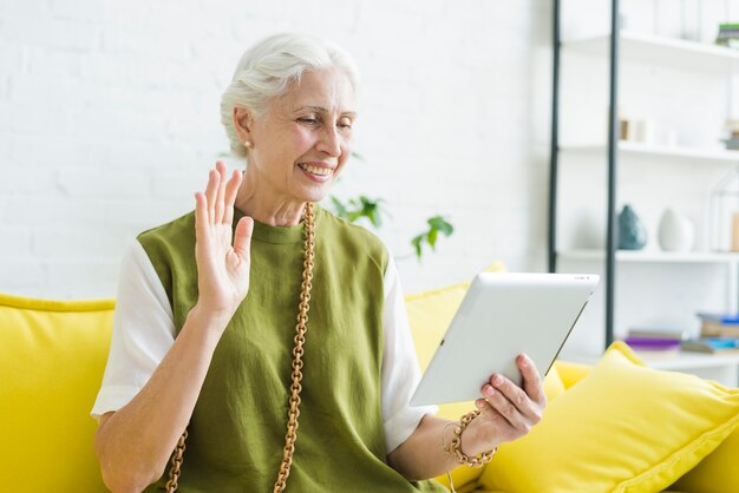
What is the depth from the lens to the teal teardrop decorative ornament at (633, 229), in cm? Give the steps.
Edges: (627, 204), (627, 250)
Physical span across the view ≈ 16.5 cm
Span in pixels = 250 - 204 = 46 px
Focal length ≈ 940 px
Depth = focal length · physical span / span in pixels = 940 · 16.5 / 46 = 337.2 cm
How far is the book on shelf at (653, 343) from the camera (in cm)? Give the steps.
Edges: (624, 340), (681, 342)
Physical span across the view ≈ 20.6 cm
Span in pixels = √((681 - 624)² + (342 - 340)²) = 57 px
Depth = focal length · physical span / span in pixels = 940 · 20.6 / 57 = 339.7 cm
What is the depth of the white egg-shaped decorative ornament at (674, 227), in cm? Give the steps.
Edges: (671, 208), (671, 251)
Physical span across the view ≈ 16.5 cm
Span in pixels = 251 - 208 = 43 px
Depth = focal length · physical span / span in pixels = 940 · 16.5 / 43 = 360.7 cm
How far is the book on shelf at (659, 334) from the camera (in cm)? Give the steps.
Edges: (627, 331), (691, 335)
Physical span across the view ≈ 23.0 cm
Span in pixels = √((691 - 627)² + (335 - 331)²) = 64 px
Depth = focal length · physical span / span in pixels = 940 · 23.0 / 64 = 337.8 cm
